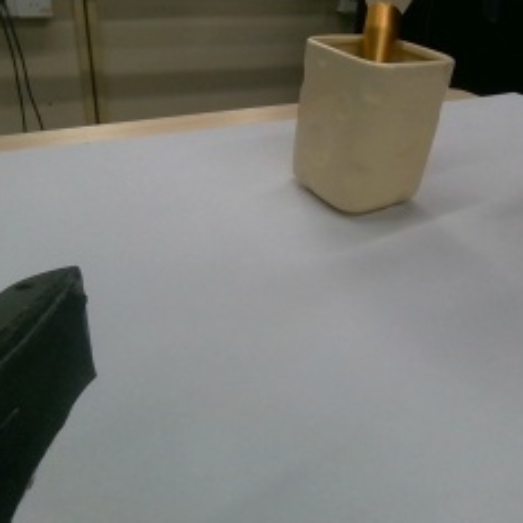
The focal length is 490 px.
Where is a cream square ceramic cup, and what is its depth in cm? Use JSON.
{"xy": [368, 102], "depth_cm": 30.5}
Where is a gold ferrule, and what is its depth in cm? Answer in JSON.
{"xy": [382, 23], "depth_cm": 34.2}
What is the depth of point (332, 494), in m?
0.18
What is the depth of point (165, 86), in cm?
154.4
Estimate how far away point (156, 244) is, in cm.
30.7
